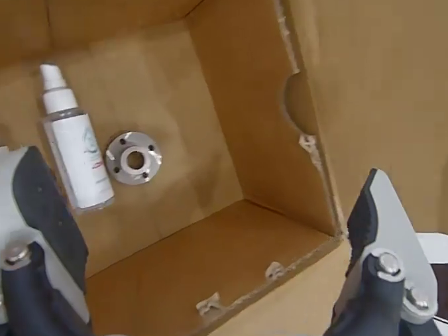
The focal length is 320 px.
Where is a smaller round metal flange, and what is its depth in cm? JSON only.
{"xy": [132, 157], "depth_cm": 33.0}
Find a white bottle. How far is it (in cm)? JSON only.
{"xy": [67, 125], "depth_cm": 28.0}
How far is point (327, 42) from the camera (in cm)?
23.6
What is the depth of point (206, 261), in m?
0.29
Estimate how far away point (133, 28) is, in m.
0.31
